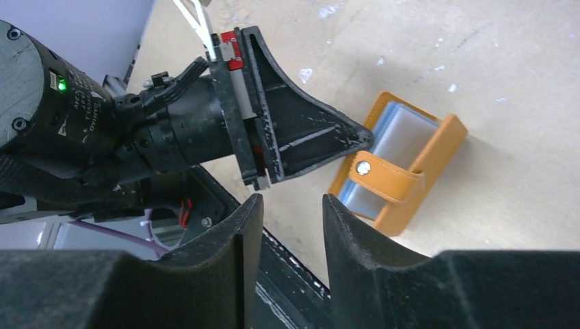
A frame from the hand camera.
the point at [244, 262] distance from viewpoint (metres) = 0.09
dist the point at [357, 166] to the point at [429, 139] (metres) = 0.06
depth to the point at [461, 31] (metres) = 0.25
the point at [269, 155] or the point at [226, 195] in front = point at [269, 155]
measured distance the point at [226, 195] to the point at [461, 31] (metres) = 0.31
